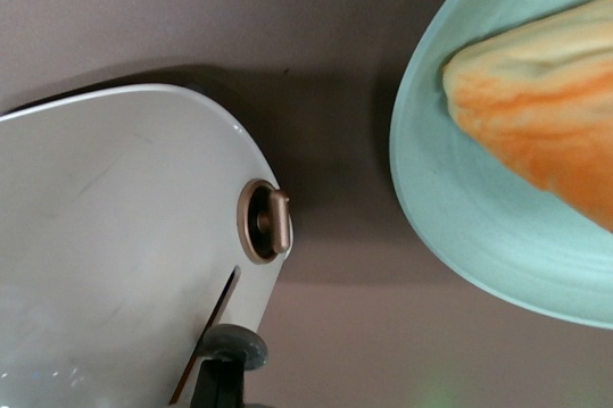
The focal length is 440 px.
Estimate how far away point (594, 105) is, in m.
0.13
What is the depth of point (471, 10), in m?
0.14
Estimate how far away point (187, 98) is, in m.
0.20
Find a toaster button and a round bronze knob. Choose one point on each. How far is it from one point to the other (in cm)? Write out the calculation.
Toaster button: pixel (235, 347), depth ≈ 14.8 cm
Round bronze knob: pixel (264, 221), depth ≈ 20.2 cm
Offset across the image ≈ 4.4 cm
Depth offset = 20.2 - 14.8 = 5.4 cm
Distance = √(offset across the image² + depth offset²) = √(4.4² + 5.4²) = 7.0 cm
